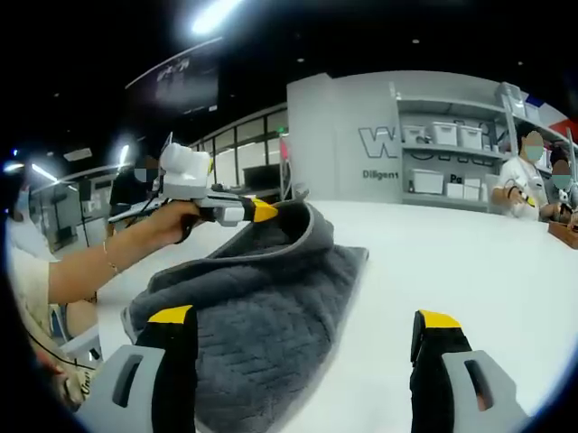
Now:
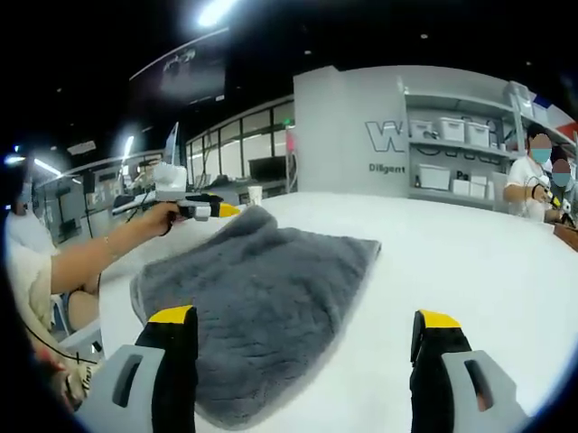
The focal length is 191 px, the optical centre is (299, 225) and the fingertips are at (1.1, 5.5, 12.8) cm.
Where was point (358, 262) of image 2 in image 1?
[348, 270]
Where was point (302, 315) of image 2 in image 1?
[296, 326]
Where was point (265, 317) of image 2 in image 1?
[259, 330]
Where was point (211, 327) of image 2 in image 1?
[207, 344]
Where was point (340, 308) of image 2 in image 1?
[334, 317]
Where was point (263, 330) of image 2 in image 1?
[259, 344]
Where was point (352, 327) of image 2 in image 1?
[347, 336]
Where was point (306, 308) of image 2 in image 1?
[300, 319]
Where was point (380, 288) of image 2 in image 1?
[373, 294]
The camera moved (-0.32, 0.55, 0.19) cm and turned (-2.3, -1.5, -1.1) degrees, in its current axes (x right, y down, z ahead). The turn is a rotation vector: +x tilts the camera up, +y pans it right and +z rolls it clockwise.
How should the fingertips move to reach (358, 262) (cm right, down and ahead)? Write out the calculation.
Match in image 1: (348, 270)
Lens distortion: small
With the camera's turn undone = (348, 270) rotated by (2.3, 1.5, 1.1) degrees = (352, 263)
Parallax in x = 352 − 358 = -6 px, too small to triangulate
Depth by eye ≈ 29.5 cm
Right of the camera ≈ 9.7 cm
Down from the camera ≈ 6.0 cm
From the fingertips = (right, down, depth) − fingertips = (9.7, 6.0, 29.5) − (1.1, 5.5, 12.8) = (8.6, 0.5, 16.7) cm
Between the fingers? no
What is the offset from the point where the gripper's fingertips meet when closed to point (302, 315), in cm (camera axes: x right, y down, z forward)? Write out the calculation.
Match in image 1: (296, 326)
Lens distortion: small
With the camera's turn undone = (296, 326) rotated by (2.3, 1.5, 1.1) degrees = (299, 316)
Parallax in x = 299 − 302 = -3 px, too small to triangulate
Depth by eye ≈ 18.8 cm
Right of the camera ≈ 0.3 cm
Down from the camera ≈ 9.7 cm
From the fingertips = (right, down, depth) − fingertips = (0.3, 9.7, 18.8) − (1.1, 5.5, 12.8) = (-0.8, 4.2, 6.0) cm
Between the fingers? no
